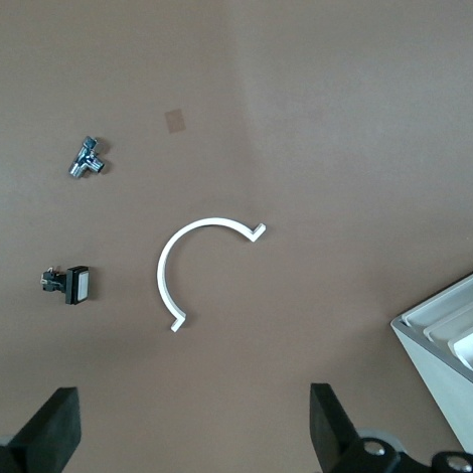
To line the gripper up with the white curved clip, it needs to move two inches right.
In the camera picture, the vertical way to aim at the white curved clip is up.
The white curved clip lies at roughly twenty-two inches from the camera.
